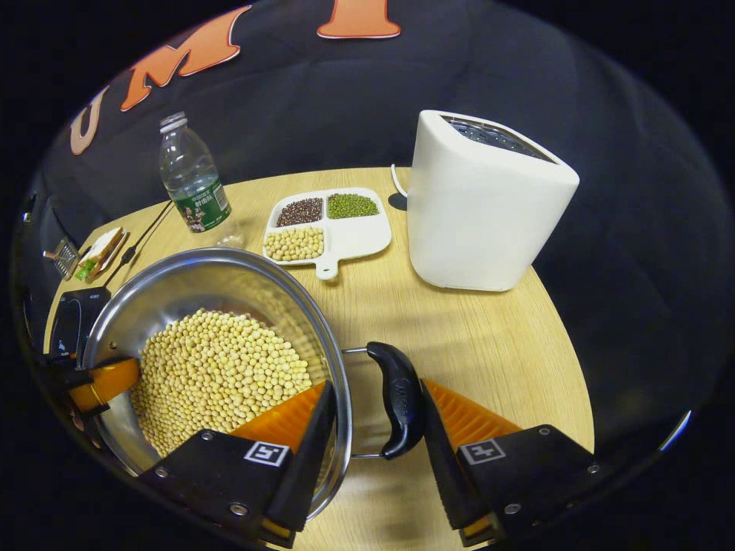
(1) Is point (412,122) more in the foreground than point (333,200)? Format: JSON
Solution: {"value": false}
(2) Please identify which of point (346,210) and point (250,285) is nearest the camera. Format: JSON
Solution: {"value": "point (250,285)"}
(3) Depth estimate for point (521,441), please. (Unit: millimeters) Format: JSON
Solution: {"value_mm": 55}
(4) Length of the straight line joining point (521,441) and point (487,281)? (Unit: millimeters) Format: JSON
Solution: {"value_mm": 184}
